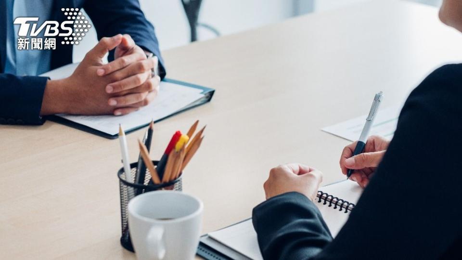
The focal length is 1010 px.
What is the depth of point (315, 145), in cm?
168.7
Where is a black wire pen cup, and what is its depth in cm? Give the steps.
Location: (137, 190)
Edge pixels: (121, 243), (157, 161)
Size in pixels = √((157 - 121)² + (243 - 161)²) = 90 px
Actual size ≈ 11.9 cm
Distance = focal length × actual size / size in pixels = 1010 × 11.9 / 90 = 133.5 cm
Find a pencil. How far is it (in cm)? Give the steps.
Location: (125, 155)
Edge pixels: (120, 124), (129, 182)
Size in pixels = √((129 - 120)² + (182 - 124)²) = 59 px
Actual size ≈ 7.7 cm
Distance = focal length × actual size / size in pixels = 1010 × 7.7 / 59 = 131.8 cm
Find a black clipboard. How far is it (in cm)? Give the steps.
Location: (100, 133)
Edge pixels: (47, 119), (214, 91)
Size in pixels = √((214 - 47)² + (119 - 91)²) = 169 px
Actual size ≈ 30.7 cm
Distance = focal length × actual size / size in pixels = 1010 × 30.7 / 169 = 183.5 cm
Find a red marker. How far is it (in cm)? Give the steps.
Location: (167, 153)
Edge pixels: (159, 176), (178, 131)
Size in pixels = √((178 - 159)² + (176 - 131)²) = 49 px
Actual size ≈ 6.5 cm
Distance = focal length × actual size / size in pixels = 1010 × 6.5 / 49 = 134.0 cm
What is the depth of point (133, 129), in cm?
175.7
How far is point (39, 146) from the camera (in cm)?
169.8
